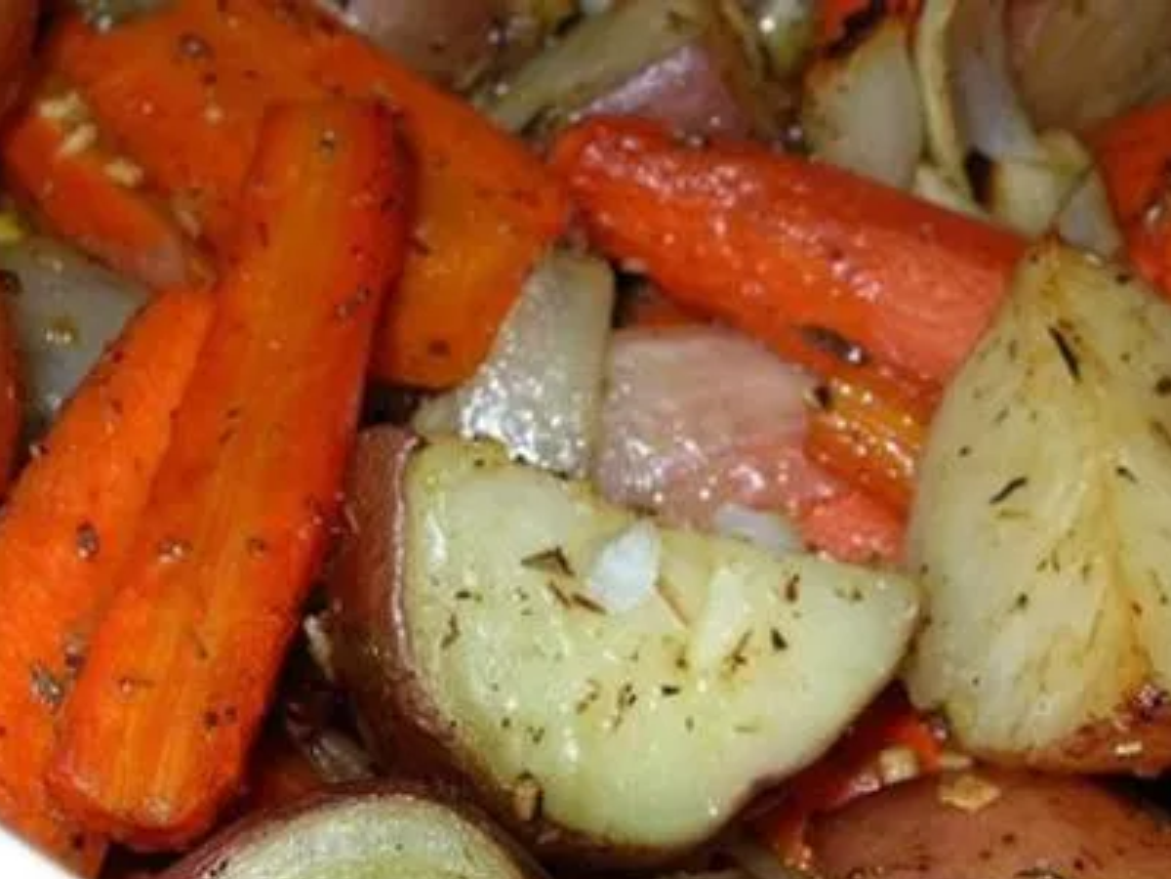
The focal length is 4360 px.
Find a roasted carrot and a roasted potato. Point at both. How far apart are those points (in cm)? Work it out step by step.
Roasted carrot: pixel (244, 487), depth ≈ 39.1 cm
Roasted potato: pixel (592, 651), depth ≈ 39.1 cm
Gap in the image plane ≈ 3.5 cm
Depth gap = 39.1 - 39.1 = 0.0 cm
Straight-line distance = √(gap in the image plane² + depth gap²) = √(3.5² + 0.0²) = 3.5 cm
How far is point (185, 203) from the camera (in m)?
0.429
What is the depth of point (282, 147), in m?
0.411
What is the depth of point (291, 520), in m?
0.391
